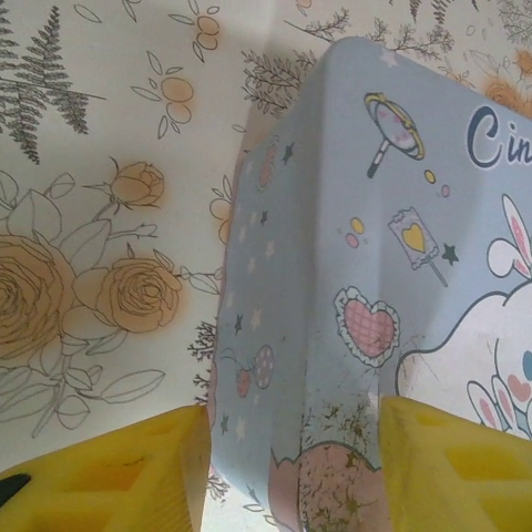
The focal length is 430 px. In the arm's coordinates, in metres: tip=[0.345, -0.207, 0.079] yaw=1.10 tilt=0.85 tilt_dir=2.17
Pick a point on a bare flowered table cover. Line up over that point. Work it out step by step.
Bare flowered table cover: at (93, 124)
Spot straight below the gripper: (293, 424)
Offset right in the picture ≈ -0.045 m
Offset up in the picture ≈ 0.099 m
Picture right, in the arm's axes = (cos(yaw), sin(yaw)) = (cos(1.10), sin(1.10)) = (0.454, 0.891)
Picture up, in the arm's axes = (-sin(yaw), cos(yaw)) = (-0.891, 0.454)
Move = offset right · picture right + offset up · picture up = -0.045 · (0.454, 0.891) + 0.099 · (-0.891, 0.454) = (-0.109, 0.005) m
New position = tip + move = (0.345, -0.207) + (-0.109, 0.005) = (0.236, -0.202) m
Length of the move = √((-0.109)² + 0.005²) = 0.109 m
Lined up before moving (within 0.02 m)? 0.109 ≥ 0.02, so no
